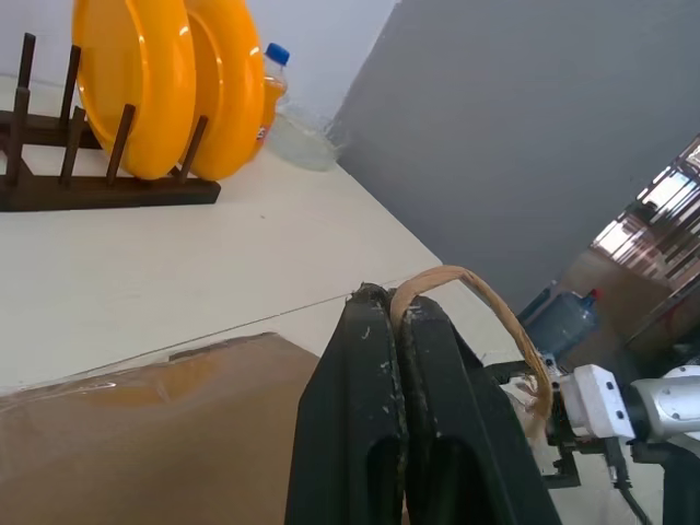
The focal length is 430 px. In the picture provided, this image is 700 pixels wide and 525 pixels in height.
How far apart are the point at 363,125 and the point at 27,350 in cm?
72.0

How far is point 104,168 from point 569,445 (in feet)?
1.523

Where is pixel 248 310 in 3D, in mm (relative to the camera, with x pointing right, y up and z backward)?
(-88, -37, -375)

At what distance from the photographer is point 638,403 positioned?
0.302 m

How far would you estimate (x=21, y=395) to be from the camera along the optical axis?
23.3 centimetres

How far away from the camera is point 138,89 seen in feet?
1.056

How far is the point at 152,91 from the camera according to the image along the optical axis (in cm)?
31.7

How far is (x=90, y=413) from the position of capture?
234 mm

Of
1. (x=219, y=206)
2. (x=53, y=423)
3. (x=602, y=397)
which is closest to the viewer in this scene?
(x=53, y=423)

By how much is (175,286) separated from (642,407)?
361 millimetres

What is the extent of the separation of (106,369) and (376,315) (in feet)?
0.827

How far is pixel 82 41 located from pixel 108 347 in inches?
10.75

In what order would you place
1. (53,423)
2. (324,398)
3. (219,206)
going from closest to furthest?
(324,398) → (53,423) → (219,206)

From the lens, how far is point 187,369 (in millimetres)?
295

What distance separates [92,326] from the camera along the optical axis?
286 mm

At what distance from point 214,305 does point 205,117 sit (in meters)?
0.172

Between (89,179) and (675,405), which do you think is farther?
(89,179)

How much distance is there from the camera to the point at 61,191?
1.125 feet

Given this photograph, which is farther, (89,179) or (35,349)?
(89,179)

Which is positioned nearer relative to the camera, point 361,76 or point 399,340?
point 399,340

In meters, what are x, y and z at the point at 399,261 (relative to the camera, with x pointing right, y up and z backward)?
(0.069, 0.008, -0.617)

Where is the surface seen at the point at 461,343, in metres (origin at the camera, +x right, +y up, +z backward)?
(0.019, -0.013, -0.075)

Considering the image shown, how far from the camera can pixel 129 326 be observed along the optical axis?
11.85 inches
